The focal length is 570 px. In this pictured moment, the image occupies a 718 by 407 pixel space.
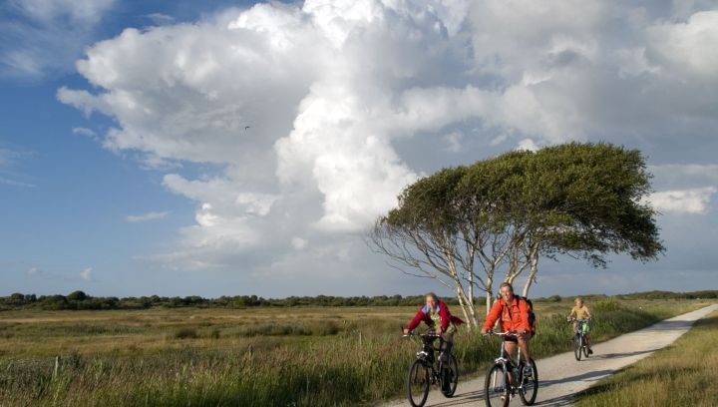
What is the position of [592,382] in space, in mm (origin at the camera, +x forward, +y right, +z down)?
(11664, 4764, 3647)

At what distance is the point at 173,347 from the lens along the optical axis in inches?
1457

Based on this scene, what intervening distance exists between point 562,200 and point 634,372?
14.0 metres

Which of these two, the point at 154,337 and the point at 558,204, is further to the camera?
the point at 154,337

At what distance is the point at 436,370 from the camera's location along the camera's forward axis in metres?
10.2

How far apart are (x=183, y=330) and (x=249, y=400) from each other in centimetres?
4235

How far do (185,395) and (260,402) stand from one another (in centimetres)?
118

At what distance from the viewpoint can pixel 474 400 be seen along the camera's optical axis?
9789 mm

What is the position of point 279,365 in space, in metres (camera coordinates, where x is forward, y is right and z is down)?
(10.56, -1.46, 2.99)

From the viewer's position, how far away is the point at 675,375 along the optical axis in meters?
11.5

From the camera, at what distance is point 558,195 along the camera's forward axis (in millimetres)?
24922

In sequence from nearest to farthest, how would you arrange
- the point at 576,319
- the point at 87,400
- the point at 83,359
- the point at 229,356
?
1. the point at 87,400
2. the point at 229,356
3. the point at 576,319
4. the point at 83,359

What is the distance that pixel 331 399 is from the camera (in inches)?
389

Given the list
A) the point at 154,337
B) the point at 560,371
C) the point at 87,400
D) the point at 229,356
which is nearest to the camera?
the point at 87,400

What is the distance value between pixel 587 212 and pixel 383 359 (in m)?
17.0

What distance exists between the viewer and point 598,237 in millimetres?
27531

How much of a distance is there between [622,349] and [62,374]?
1676 cm

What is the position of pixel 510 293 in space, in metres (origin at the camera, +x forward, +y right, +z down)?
(9.32, 2.46, 1.47)

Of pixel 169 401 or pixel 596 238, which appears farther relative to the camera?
pixel 596 238

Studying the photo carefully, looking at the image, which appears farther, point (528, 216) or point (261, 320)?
point (261, 320)

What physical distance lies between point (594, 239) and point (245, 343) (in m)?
22.0

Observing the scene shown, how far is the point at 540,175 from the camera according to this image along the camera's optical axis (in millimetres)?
25453

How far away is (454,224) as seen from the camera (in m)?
27.8
